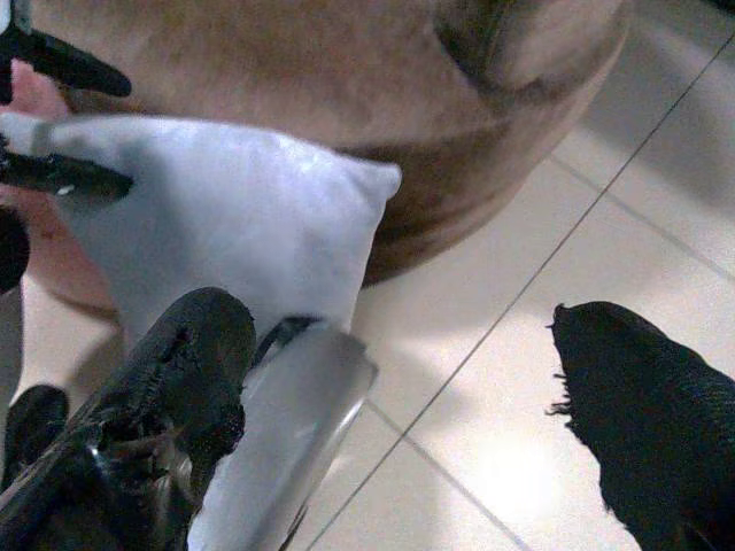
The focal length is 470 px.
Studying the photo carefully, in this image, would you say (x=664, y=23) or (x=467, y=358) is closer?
(x=467, y=358)

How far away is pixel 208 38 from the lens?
1.172 ft

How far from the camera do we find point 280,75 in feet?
1.18

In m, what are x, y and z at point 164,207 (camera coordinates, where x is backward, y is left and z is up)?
(-0.327, 0.141, 0.045)

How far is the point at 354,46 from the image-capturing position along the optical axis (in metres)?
0.36

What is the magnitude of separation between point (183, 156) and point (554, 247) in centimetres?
57.7

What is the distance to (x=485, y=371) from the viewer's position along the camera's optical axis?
0.62 meters

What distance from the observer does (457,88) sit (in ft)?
1.25

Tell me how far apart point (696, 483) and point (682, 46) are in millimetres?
1236

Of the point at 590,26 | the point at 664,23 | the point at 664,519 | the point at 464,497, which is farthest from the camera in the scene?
the point at 664,23

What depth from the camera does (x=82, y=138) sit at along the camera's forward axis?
12.14 inches

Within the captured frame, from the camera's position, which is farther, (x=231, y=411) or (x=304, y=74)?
(x=304, y=74)

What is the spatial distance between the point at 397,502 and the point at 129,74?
0.51m

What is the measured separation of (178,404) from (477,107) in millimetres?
383

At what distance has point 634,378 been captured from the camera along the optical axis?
0.07 metres

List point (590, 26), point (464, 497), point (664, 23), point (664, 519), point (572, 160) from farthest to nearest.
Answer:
1. point (664, 23)
2. point (572, 160)
3. point (464, 497)
4. point (590, 26)
5. point (664, 519)

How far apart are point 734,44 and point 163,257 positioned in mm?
1257

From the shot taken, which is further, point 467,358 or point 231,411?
point 467,358

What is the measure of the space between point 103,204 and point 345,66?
0.21 meters

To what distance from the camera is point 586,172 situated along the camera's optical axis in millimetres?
802

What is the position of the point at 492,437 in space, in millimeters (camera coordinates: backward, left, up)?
(-580, -158, -208)

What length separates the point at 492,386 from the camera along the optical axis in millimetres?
609

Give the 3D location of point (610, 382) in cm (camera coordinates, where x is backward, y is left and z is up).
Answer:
(-7.9, -4.2, -1.9)
